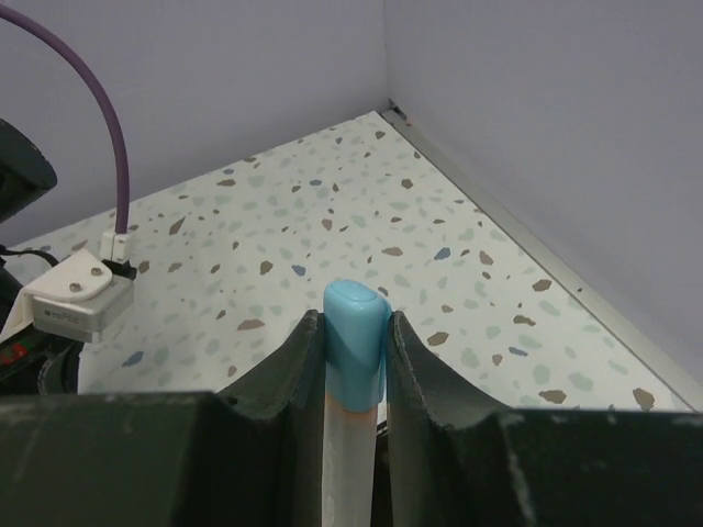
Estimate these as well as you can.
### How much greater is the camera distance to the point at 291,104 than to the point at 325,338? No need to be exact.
~494 millimetres

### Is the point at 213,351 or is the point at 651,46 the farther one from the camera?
The point at 213,351

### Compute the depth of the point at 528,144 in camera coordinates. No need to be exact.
~438 millimetres

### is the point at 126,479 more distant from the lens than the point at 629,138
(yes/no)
No

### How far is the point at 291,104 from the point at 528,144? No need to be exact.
~348 millimetres

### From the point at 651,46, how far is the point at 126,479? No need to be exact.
~376 millimetres

